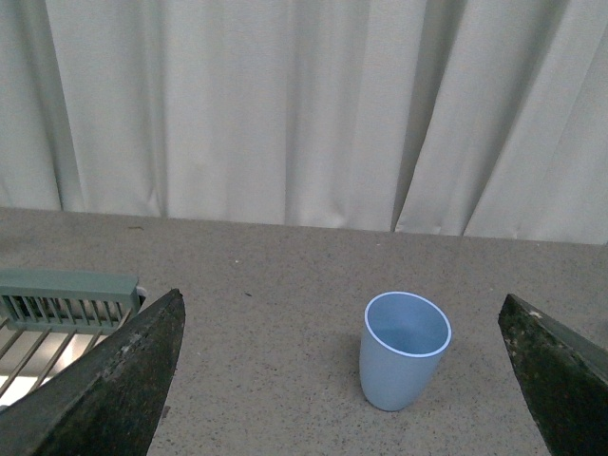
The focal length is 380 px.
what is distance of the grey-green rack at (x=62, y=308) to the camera 47.8 cm
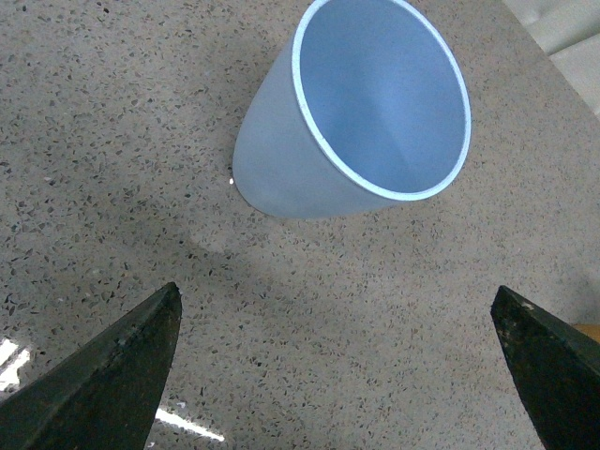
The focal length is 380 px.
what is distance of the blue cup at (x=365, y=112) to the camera 18.5 cm
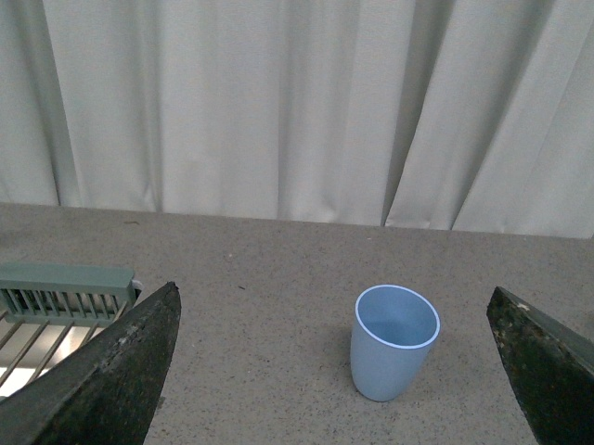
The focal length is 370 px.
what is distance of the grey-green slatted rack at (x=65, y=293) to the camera 46.7 cm
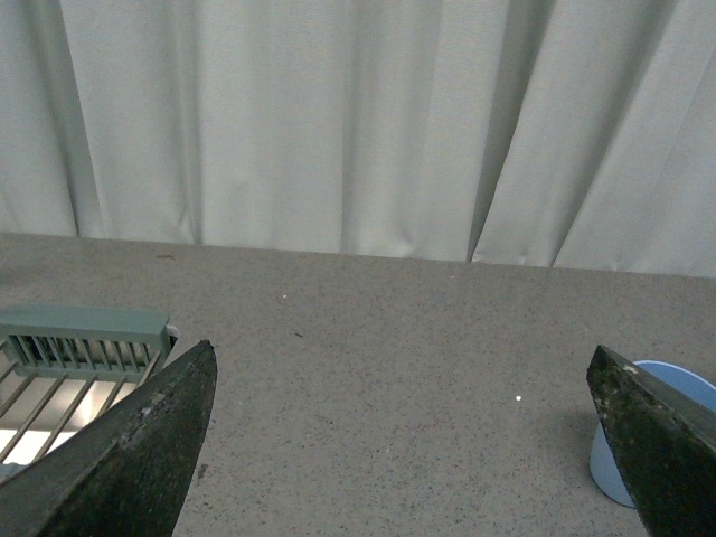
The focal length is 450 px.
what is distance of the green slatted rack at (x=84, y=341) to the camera 47.2 cm
